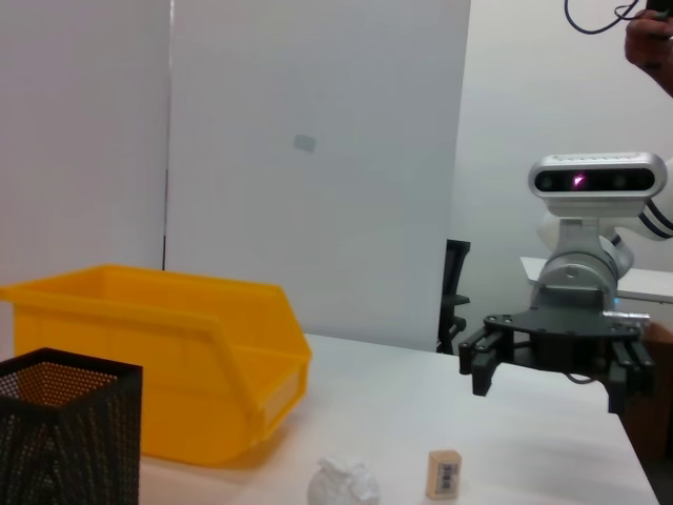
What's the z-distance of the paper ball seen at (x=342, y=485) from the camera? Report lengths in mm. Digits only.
415

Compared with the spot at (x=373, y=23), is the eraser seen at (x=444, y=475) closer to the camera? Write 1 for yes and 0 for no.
1

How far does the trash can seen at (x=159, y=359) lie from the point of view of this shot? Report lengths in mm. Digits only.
469

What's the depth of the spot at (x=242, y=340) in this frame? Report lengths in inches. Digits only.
22.8

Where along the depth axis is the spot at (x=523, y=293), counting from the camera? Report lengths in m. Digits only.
2.674

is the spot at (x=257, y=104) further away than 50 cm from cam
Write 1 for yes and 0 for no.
1

